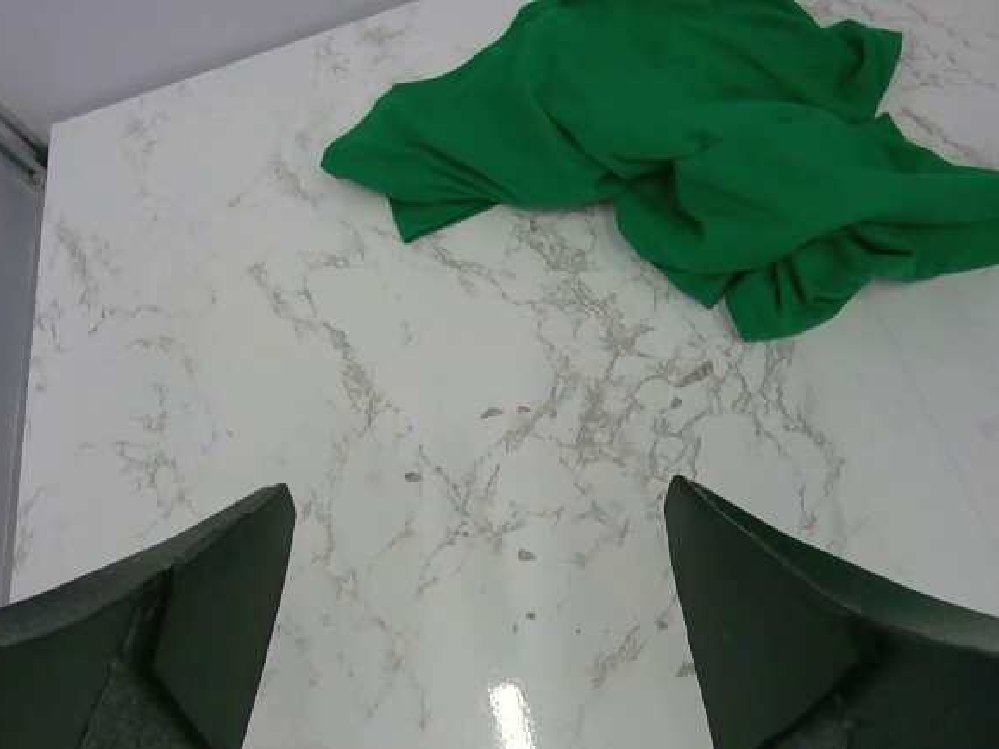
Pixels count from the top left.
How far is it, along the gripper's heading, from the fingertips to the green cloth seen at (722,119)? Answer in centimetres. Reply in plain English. 30.0 cm or so.
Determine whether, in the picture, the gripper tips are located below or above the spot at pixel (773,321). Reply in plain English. The gripper tips appear below the spot at pixel (773,321) in the picture.
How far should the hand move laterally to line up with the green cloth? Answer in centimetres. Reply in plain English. Around 14.0 cm to the right.
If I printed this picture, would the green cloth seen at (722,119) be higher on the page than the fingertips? Yes.
